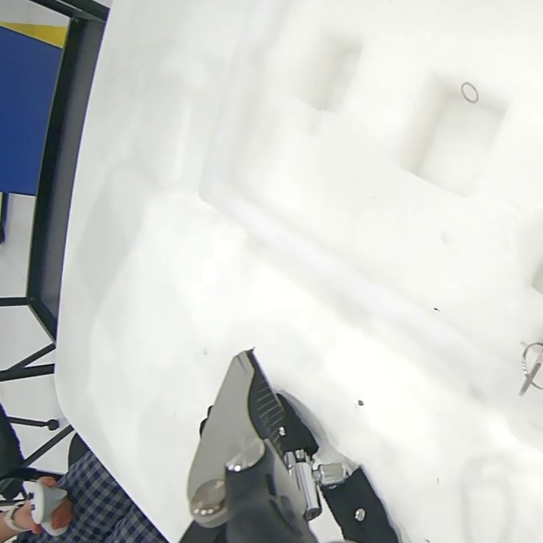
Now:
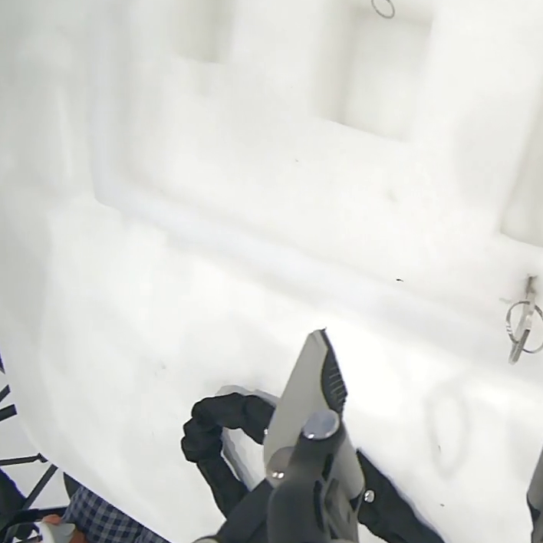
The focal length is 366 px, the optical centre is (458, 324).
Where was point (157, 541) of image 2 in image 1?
[139, 527]
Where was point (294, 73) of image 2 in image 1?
[388, 130]
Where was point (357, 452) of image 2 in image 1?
[358, 469]
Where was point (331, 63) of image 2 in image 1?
[420, 128]
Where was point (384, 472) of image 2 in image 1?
[379, 494]
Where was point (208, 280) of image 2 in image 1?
[269, 283]
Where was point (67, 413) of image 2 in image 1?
[101, 379]
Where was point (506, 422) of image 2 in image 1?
[506, 466]
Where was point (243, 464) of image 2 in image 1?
hidden
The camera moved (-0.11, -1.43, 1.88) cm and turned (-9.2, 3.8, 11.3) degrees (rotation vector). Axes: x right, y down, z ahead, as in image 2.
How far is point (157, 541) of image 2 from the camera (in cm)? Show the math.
Same point in image 1: (139, 527)
Lens distortion: too large to triangulate
Estimated depth ≈ 55.5 cm
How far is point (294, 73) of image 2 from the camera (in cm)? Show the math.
Same point in image 1: (388, 130)
Lens distortion: too large to triangulate
Estimated depth ≈ 16.2 cm
